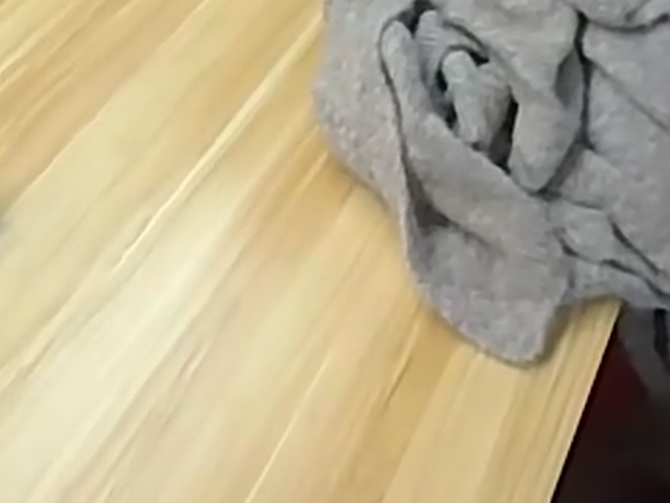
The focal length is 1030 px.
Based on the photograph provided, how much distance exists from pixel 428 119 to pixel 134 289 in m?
0.299

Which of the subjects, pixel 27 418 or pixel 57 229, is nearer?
pixel 27 418

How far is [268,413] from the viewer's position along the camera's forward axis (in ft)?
2.739

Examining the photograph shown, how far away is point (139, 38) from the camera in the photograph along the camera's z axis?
116.2 cm

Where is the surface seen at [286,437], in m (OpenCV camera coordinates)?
(-0.039, 0.145, 0.821)

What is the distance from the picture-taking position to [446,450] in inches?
32.51

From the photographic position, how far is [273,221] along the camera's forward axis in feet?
3.192

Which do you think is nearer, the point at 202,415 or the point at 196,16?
the point at 202,415

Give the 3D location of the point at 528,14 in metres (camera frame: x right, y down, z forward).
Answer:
(0.182, -0.225, 1.003)

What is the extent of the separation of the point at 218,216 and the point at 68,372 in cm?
21.4

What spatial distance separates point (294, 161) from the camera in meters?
1.021

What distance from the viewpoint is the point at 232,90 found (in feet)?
3.594

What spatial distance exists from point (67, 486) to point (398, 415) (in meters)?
0.266

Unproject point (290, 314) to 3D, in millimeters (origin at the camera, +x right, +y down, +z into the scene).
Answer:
(-39, 55, 906)

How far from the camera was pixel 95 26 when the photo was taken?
117.1 cm

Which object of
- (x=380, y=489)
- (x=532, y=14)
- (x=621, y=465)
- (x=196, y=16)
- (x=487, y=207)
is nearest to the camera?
(x=380, y=489)

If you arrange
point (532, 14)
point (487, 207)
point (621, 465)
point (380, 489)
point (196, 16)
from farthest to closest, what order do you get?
1. point (621, 465)
2. point (196, 16)
3. point (532, 14)
4. point (487, 207)
5. point (380, 489)

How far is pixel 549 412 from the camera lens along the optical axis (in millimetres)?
853

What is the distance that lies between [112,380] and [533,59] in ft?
1.516

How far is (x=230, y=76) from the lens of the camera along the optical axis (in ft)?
3.646

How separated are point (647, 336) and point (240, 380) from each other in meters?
0.576

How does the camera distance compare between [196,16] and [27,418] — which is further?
[196,16]
